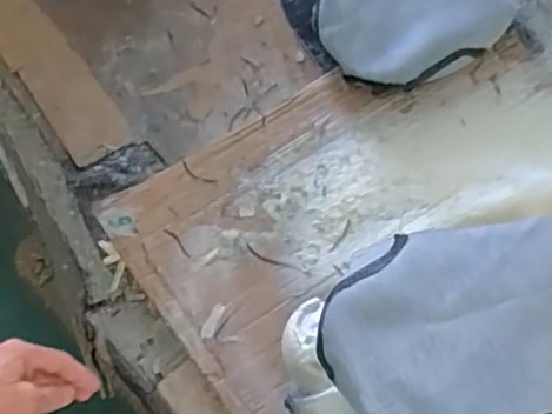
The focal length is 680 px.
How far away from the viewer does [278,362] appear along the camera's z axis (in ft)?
2.19

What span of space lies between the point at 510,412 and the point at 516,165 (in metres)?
0.35

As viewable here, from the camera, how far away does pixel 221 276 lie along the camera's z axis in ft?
2.36

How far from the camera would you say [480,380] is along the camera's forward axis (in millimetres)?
520

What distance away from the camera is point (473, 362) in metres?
0.53

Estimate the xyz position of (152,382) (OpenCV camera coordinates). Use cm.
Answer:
(-12.8, 18.3, 70.3)

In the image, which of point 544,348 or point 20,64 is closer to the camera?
point 544,348

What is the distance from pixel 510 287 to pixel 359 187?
0.23 meters

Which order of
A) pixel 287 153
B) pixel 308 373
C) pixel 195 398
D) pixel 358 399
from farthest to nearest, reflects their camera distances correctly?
pixel 287 153 → pixel 195 398 → pixel 308 373 → pixel 358 399

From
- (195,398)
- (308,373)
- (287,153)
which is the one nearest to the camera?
(308,373)

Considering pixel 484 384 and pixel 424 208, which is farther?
pixel 424 208

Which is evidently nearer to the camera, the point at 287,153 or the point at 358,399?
the point at 358,399

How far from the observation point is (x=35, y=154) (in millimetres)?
808

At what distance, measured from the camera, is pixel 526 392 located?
0.53m

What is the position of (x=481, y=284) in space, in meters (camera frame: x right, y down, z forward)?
(0.175, 0.066, 0.574)

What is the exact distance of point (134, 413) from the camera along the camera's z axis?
1.39 m

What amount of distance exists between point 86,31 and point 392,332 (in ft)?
1.83

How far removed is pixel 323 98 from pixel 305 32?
9.1 centimetres

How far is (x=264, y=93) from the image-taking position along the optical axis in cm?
82.9

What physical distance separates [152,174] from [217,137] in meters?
0.09

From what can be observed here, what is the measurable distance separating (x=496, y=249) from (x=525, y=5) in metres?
0.44

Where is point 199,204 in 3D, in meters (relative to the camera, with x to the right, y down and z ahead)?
(-0.084, -0.003, 0.750)

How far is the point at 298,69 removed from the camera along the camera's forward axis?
83.8 centimetres
